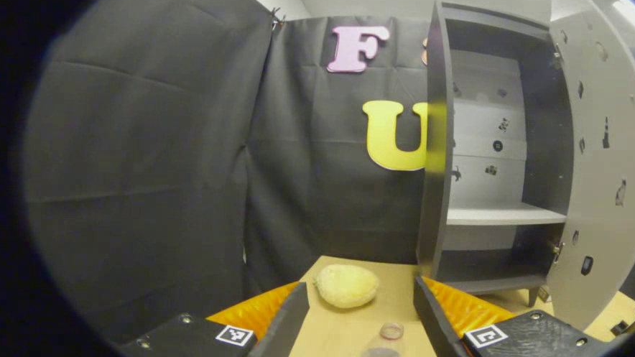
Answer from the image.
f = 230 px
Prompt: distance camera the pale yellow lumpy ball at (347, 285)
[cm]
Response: About 56.7 cm from the camera.

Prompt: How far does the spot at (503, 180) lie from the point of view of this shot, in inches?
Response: I'd estimate 23.9 in.

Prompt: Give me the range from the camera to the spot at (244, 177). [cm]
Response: 99.1 cm or so.

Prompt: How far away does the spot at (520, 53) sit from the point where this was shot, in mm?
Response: That's 442 mm.

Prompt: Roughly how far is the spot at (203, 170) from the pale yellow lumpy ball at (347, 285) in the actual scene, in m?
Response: 0.688 m

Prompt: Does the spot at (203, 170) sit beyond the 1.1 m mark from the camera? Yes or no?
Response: No.

